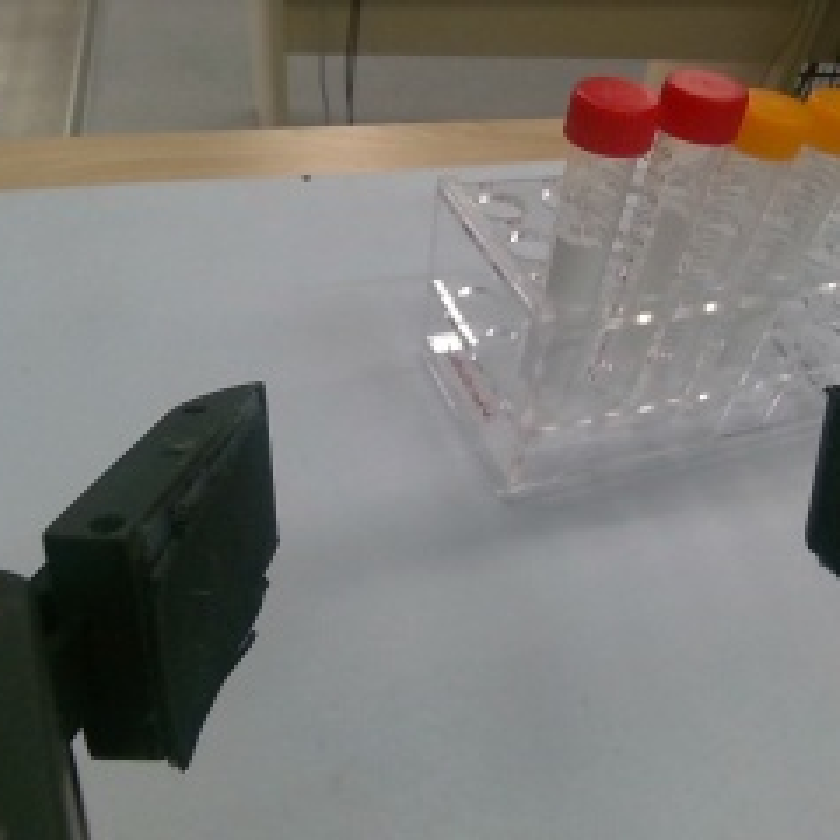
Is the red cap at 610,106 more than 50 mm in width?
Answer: No.
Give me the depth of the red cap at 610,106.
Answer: The estimated depth of the red cap at 610,106 from the camera is 17.3 cm.
